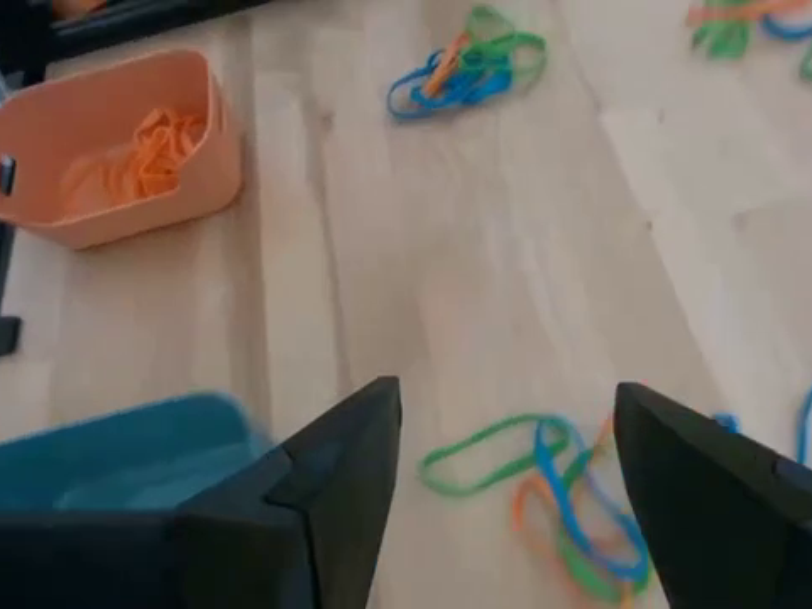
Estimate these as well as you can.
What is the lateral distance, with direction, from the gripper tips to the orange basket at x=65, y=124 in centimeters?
left 28.8
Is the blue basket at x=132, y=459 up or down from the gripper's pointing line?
down
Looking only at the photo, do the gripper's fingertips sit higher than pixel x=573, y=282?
no
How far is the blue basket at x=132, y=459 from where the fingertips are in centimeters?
26.2
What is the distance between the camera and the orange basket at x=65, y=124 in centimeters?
37.9
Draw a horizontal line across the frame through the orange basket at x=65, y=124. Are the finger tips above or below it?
below
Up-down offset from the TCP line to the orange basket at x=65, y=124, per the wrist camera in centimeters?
up 4.3
